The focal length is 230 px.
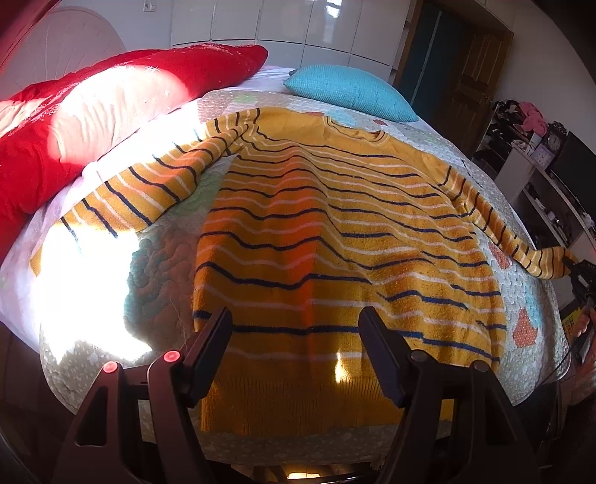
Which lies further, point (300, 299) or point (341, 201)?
point (341, 201)

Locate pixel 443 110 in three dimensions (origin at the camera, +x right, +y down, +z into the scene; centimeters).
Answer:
(220.0, -208.5, 245.4)

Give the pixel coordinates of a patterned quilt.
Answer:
(529, 298)

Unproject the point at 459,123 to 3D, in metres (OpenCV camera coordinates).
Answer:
(2.191, -1.692, 2.159)

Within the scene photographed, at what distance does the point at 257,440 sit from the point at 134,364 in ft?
0.34

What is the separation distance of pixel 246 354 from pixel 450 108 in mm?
3741

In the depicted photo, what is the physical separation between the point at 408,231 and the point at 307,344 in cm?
19.4

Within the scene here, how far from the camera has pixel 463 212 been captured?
325 mm

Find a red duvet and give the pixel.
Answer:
(111, 101)

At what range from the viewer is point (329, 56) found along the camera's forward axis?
1608 mm

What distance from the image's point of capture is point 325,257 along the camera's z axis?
0.19 metres

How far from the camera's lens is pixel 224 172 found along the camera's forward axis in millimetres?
292

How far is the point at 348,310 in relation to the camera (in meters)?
0.16

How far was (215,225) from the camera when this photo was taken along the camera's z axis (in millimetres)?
210

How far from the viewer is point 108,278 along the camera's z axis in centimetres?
15.5

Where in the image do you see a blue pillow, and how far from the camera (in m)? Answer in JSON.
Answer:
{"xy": [350, 91], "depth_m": 0.549}

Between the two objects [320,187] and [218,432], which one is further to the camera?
[320,187]

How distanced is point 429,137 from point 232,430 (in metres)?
0.80

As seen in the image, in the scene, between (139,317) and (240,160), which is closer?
(139,317)

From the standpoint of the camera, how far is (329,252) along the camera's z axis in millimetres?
197
